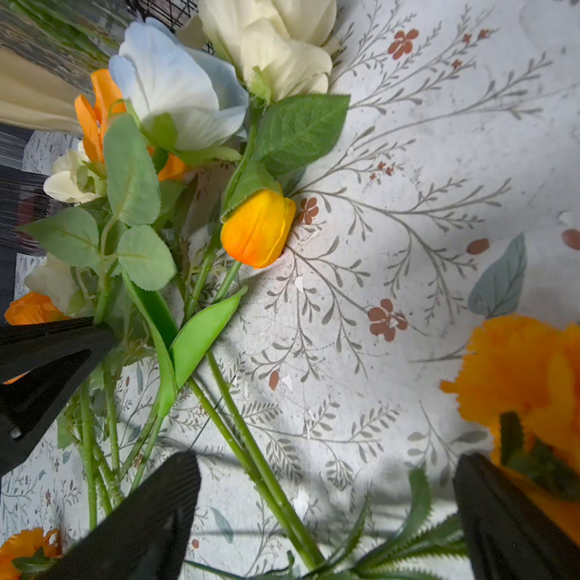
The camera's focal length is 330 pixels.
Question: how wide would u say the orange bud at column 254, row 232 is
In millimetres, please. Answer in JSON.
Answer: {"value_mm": 32}

